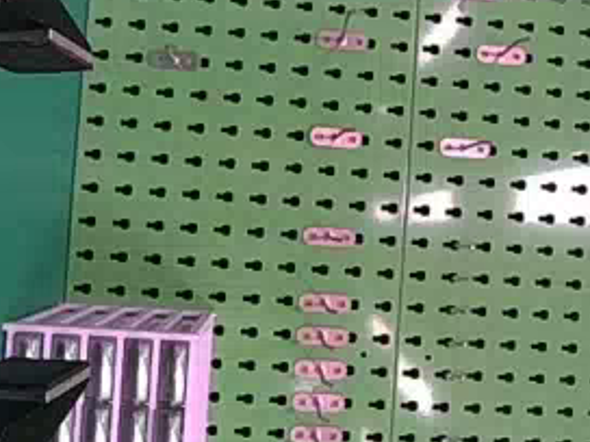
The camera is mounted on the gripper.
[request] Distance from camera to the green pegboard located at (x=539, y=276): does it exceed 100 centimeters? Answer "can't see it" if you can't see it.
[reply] No
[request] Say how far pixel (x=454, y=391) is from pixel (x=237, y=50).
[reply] 60.4 centimeters
